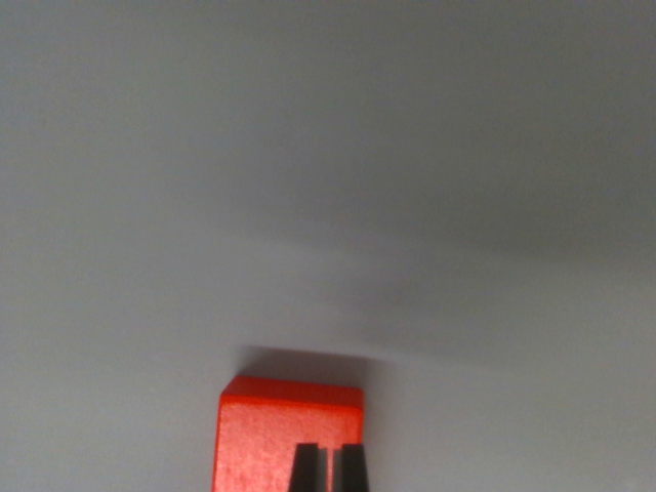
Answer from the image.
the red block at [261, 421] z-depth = 19.0 cm.
